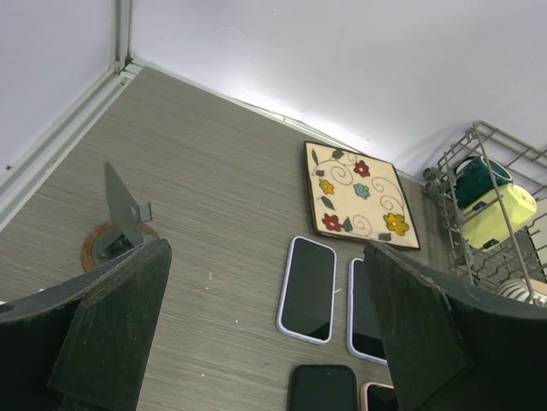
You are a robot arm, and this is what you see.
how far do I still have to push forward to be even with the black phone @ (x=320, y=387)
8 mm
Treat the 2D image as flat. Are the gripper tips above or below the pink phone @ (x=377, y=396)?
Above
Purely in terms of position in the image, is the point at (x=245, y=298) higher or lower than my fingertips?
Lower
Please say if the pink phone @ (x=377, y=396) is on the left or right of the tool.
Right
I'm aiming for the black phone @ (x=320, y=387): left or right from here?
Right
